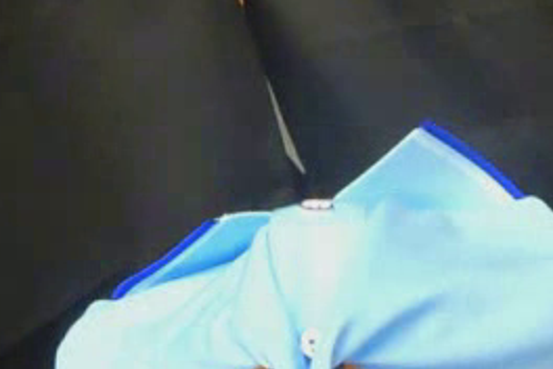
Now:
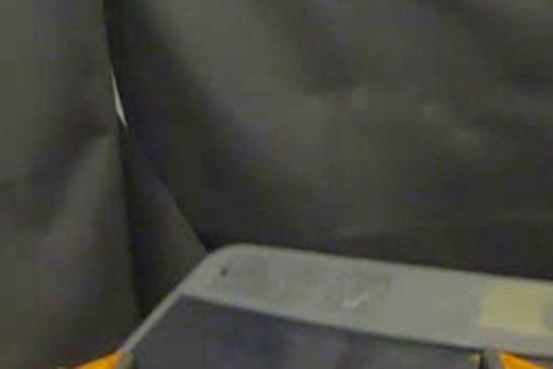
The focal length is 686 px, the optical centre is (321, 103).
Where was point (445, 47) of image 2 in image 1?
out of view
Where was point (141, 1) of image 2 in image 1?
[303, 54]
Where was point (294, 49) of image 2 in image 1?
[460, 87]
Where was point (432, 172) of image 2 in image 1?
out of view
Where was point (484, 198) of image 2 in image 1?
out of view
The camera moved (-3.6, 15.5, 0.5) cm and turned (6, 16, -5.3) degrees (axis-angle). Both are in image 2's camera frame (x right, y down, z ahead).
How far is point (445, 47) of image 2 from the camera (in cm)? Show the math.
Match in image 1: out of view, so can't triangulate
Depth ≈ 86.2 cm
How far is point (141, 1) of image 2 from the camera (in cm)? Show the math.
Match in image 1: (303, 54)
Lens distortion: too large to triangulate
Depth ≈ 84.4 cm
